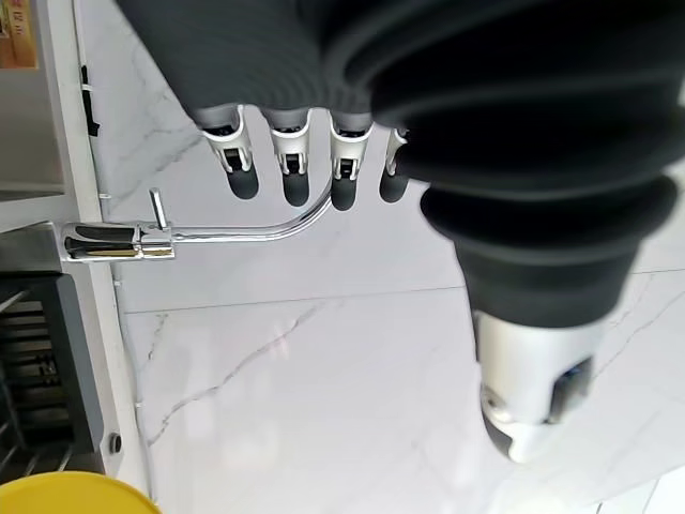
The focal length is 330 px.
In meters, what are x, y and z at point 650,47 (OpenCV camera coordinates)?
(0.037, -0.027, 0.039)

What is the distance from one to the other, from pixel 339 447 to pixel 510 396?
697 millimetres

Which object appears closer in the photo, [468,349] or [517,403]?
[517,403]

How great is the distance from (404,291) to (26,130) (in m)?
0.547

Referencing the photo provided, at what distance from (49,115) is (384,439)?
748 millimetres

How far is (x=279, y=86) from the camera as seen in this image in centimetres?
6.9

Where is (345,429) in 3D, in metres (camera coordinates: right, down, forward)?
(-0.006, 0.320, 0.679)

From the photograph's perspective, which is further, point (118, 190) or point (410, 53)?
point (118, 190)

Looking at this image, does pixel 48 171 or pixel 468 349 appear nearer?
pixel 48 171

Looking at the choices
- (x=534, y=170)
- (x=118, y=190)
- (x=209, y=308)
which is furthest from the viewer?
(x=209, y=308)

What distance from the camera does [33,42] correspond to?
298mm

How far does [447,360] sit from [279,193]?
1.601 feet

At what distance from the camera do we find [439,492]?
0.822m

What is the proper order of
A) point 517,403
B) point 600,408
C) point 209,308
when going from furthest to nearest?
1. point 600,408
2. point 209,308
3. point 517,403

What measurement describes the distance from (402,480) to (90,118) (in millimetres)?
885

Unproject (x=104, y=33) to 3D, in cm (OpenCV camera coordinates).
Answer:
(-29.0, -28.7, 39.1)

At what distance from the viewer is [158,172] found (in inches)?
17.69

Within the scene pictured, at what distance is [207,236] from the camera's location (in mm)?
421

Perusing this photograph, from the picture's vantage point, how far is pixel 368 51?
5.5 cm

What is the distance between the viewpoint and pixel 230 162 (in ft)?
0.450

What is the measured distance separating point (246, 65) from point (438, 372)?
2.378ft

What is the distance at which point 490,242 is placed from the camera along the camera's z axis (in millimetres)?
58

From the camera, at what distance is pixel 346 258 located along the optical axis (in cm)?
57.7
